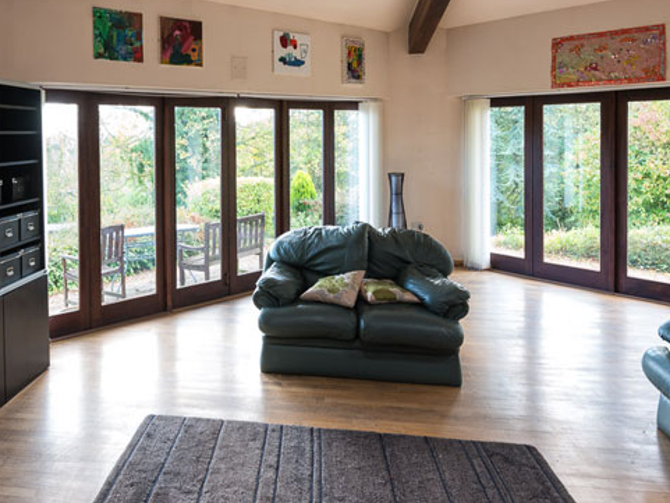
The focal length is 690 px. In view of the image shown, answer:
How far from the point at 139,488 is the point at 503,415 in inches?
83.6

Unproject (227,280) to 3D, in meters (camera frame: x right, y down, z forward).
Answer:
(-1.13, 0.31, 7.34)

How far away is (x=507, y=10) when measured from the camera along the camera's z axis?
7.68 metres

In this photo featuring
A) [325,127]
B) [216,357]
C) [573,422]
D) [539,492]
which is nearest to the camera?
[539,492]

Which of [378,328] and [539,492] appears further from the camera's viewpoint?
[378,328]

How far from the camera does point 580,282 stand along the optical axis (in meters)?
7.83

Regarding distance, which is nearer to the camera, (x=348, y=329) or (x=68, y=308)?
(x=348, y=329)

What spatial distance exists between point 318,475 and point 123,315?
11.8ft

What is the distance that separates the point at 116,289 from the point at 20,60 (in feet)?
6.90

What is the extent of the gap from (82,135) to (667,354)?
4.78 meters

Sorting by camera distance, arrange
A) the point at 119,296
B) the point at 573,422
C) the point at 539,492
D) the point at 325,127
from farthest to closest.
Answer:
1. the point at 325,127
2. the point at 119,296
3. the point at 573,422
4. the point at 539,492

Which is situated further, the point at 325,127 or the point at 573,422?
the point at 325,127

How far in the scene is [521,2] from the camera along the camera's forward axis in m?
7.44

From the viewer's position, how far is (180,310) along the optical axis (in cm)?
681

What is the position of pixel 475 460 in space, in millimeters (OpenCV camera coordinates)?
(717, 1065, 3507)

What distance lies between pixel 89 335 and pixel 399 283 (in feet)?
8.91

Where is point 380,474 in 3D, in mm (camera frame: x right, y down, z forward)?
(224, 1086, 3358)

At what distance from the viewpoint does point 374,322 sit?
4.58m

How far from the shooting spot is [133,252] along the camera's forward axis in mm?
6471

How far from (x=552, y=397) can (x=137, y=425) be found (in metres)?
2.56

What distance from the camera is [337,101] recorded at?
26.2 feet

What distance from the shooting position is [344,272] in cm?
522

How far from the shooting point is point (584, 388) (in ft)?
15.0
